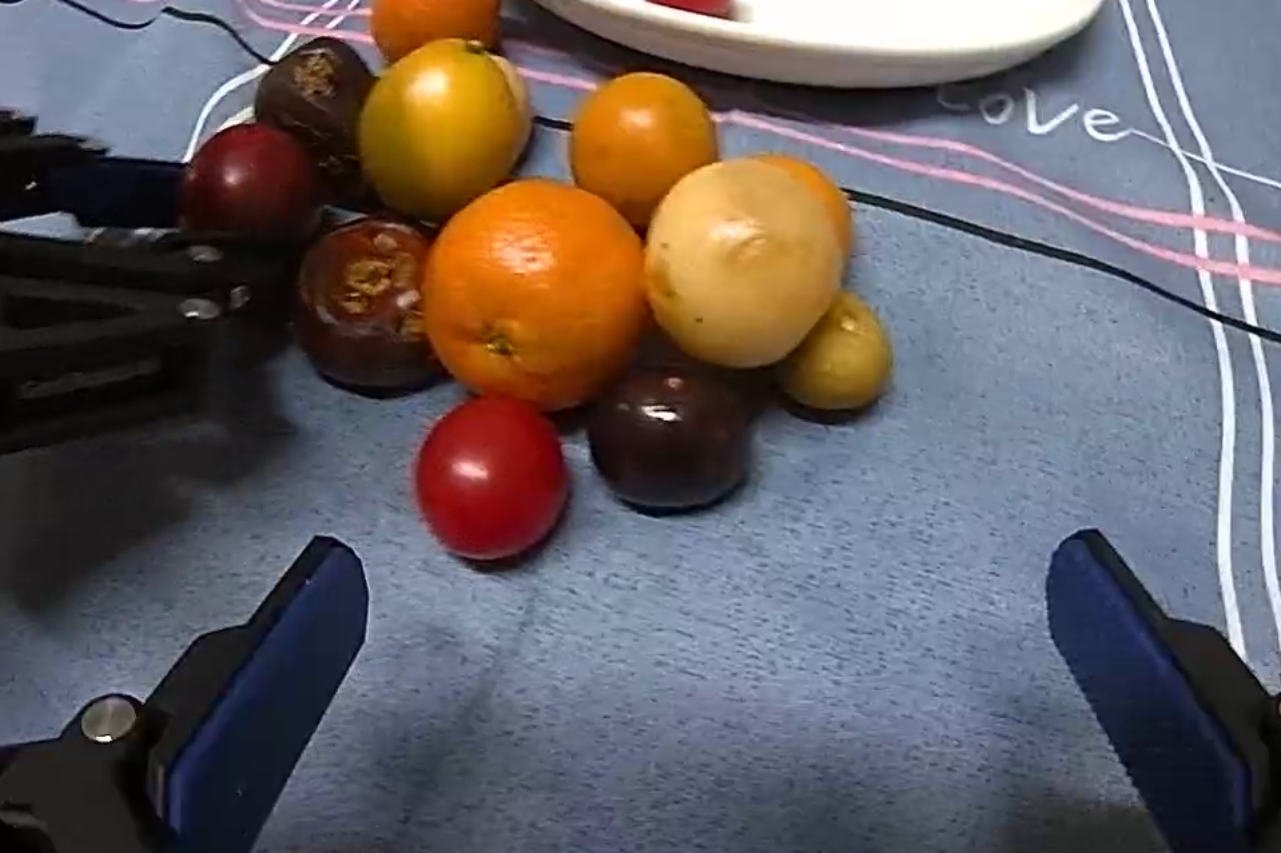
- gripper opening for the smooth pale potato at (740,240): 3 cm
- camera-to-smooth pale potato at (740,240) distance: 14 cm
